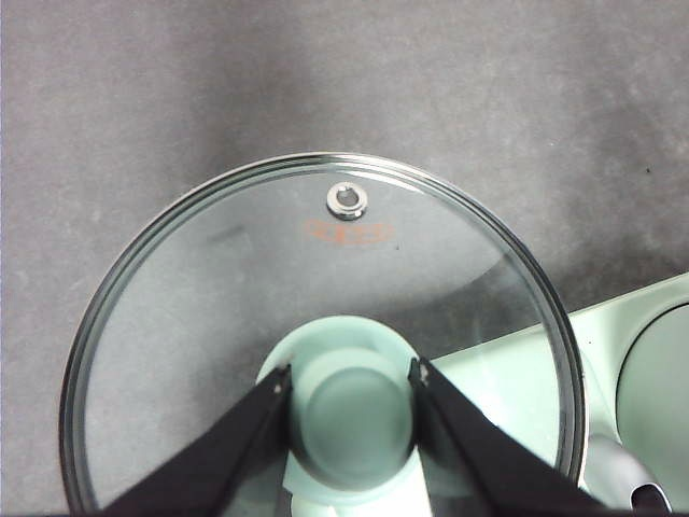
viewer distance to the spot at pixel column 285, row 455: 11 centimeters
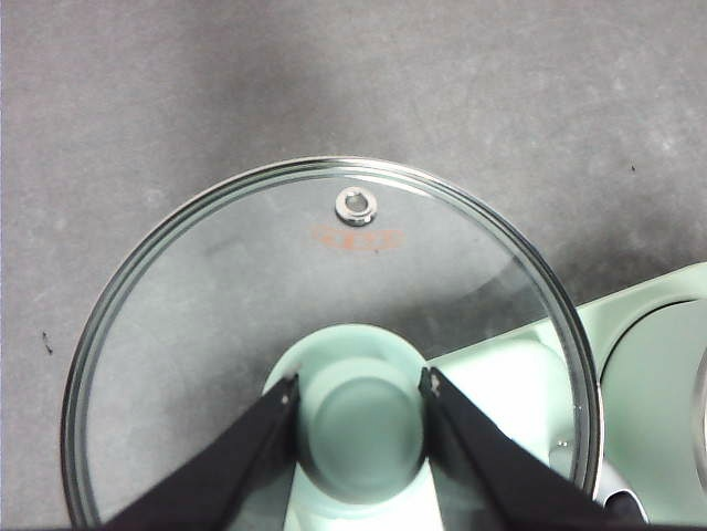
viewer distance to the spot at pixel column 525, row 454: 8 centimeters
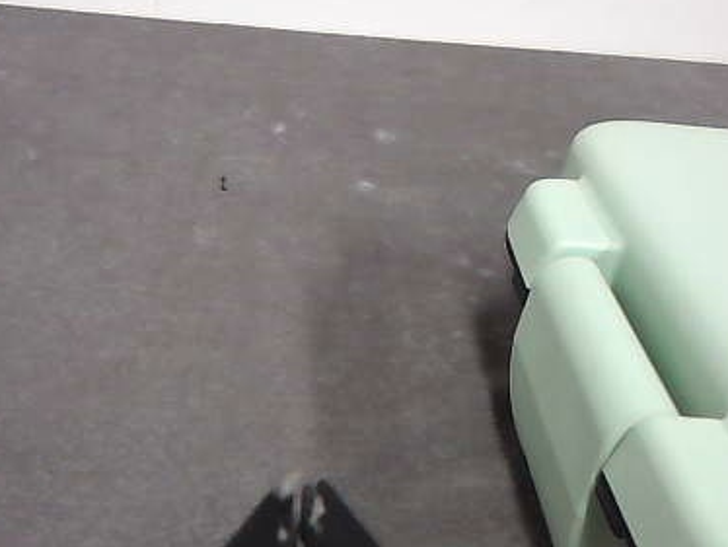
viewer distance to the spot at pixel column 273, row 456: 29 centimeters
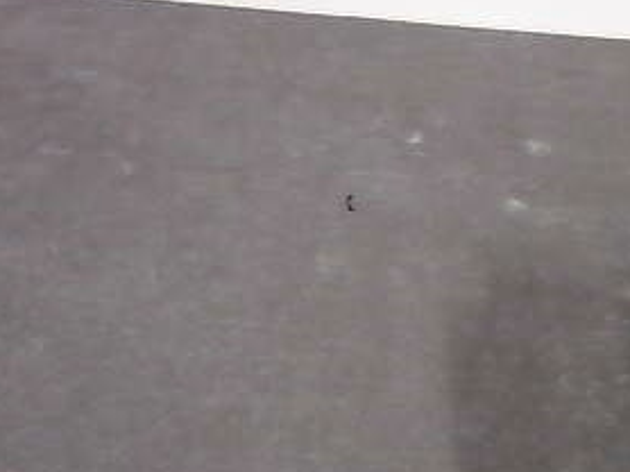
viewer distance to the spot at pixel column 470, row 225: 44 centimeters
